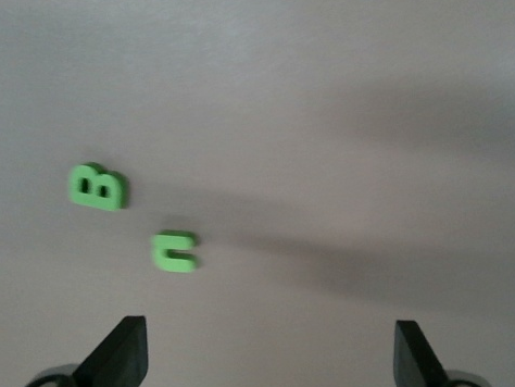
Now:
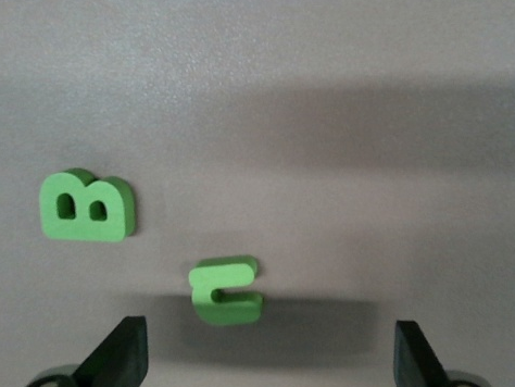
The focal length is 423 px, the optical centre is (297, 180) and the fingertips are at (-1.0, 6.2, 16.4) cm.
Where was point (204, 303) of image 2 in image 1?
[159, 257]
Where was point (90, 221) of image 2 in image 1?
[97, 196]
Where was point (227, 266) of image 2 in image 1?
[176, 237]
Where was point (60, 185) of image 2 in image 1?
[81, 172]
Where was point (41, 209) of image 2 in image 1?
[69, 184]
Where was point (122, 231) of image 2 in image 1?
[116, 205]
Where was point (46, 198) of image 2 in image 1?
[72, 179]
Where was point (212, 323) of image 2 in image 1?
[163, 268]
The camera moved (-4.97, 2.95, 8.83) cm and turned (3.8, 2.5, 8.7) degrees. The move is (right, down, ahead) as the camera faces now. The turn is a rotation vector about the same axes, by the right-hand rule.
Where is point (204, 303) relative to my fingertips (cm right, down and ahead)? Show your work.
Same point in image 1: (159, 257)
Lens distortion: small
Without the rotation = (159, 257) rotated by (-3.8, -2.5, -8.7) degrees = (152, 310)
Disparity in x = 152 - 204 = -52 px
Pixels from centre = 152 - 297 = -145 px
Depth = (focal length * move right - pixels from centre * move ahead) / disparity = (423 * (-4.97) - (-145) * 8.83) / (-52) = (-2102.31 - (-1280.35)) / (-52) = -821.96 / (-52) = 15.8 cm
Right of the camera = (x - centre x) * depth / focal length = (204 - 297) * 15.8 / 423 = -3.5 cm
Down from the camera = (y - centre y) * depth / focal length = (303 - 180) * 15.8 / 423 = 4.6 cm
From the fingertips = (right, down, depth) - fingertips = (-3.5, 4.6, 15.8) - (-1.0, 6.2, 16.4) = (-2.5, -1.6, -0.6) cm
Between the fingers? maybe
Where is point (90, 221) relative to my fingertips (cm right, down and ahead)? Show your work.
Same point in image 1: (97, 196)
Lens distortion: small
Without the rotation = (97, 196) rotated by (-3.8, -2.5, -8.7) degrees = (80, 257)
Disparity in y = 257 - 221 = 36 px
Pixels from centre = 257 - 180 = 77 px
Depth = (focal length * move down - pixels from centre * move ahead) / disparity = (423 * 2.95 - 77 * 8.83) / 36 = (1247.85 - 679.91) / 36 = 567.94 / 36 = 15.8 cm
Right of the camera = (x - centre x) * depth / focal length = (90 - 297) * 15.8 / 423 = -7.7 cm
Down from the camera = (y - centre y) * depth / focal length = (221 - 180) * 15.8 / 423 = 1.5 cm
From the fingertips = (right, down, depth) - fingertips = (-7.7, 1.5, 15.8) - (-1.0, 6.2, 16.4) = (-6.7, -4.7, -0.6) cm
Between the fingers? no
